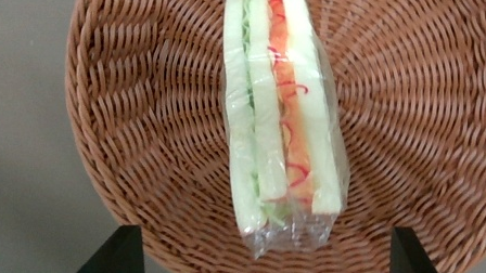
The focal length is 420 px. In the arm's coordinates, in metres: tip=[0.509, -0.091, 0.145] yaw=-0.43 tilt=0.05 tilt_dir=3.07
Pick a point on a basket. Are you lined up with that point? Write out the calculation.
Basket: at (438, 50)
Going straight down, the gripper lands at: (274, 212)
Offset right in the image ~ 0.096 m
Offset up in the image ~ 0.061 m
Image right, in the arm's axes = (cos(yaw), sin(yaw)) = (cos(-0.43), sin(-0.43)) = (0.909, -0.417)
Image up, in the arm's axes = (-sin(yaw), cos(yaw)) = (0.417, 0.909)
Move = offset right * image right + offset up * image up = 0.096 * (0.909, -0.417) + 0.061 * (0.417, 0.909) = (0.113, 0.015) m
Target = tip + move = (0.509, -0.091) + (0.113, 0.015) = (0.622, -0.076) m
Length of the move = sqrt(0.113**2 + 0.015**2) = 0.114 m
Lined up (within 0.02 m)? 0.114 >= 0.02, so no
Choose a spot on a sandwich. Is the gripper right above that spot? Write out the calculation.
Sandwich: at (281, 120)
Going straight down, the gripper lands at: (274, 212)
Offset right in the image ~ 0.002 m
Offset up in the image ~ 0.035 m
Image right, in the arm's axes = (cos(yaw), sin(yaw)) = (cos(-0.43), sin(-0.43)) = (0.909, -0.417)
Image up, in the arm's axes = (-sin(yaw), cos(yaw)) = (0.417, 0.909)
Move = offset right * image right + offset up * image up = 0.002 * (0.909, -0.417) + 0.035 * (0.417, 0.909) = (0.016, 0.031) m
Target = tip + move = (0.509, -0.091) + (0.016, 0.031) = (0.525, -0.060) m
Length of the move = sqrt(0.016**2 + 0.031**2) = 0.035 m
Lined up (within 0.02 m)? 0.035 >= 0.02, so no
